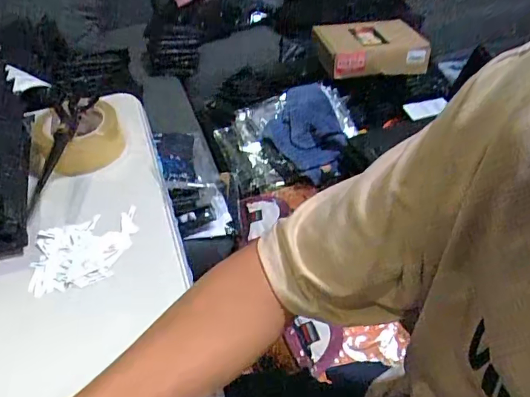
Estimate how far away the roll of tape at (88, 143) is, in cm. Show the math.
Endpoints: (31, 139), (126, 140)
Real size ≈ 13.2 cm
Size in pixels = sqrt((126 - 31)^2 + (140 - 139)^2) = 95 px
Focal length ≈ 460 px
Distance from the camera = focal length * real size / size in pixels = 460 * 13.2 / 95 = 63.9 cm
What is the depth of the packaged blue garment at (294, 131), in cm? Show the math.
Endpoints: (228, 168), (351, 117)
Real size ≈ 32.7 cm
Size in pixels = sqrt((351 - 228)^2 + (168 - 117)^2) = 133 px
Distance from the camera = focal length * real size / size in pixels = 460 * 32.7 / 133 = 113.1 cm
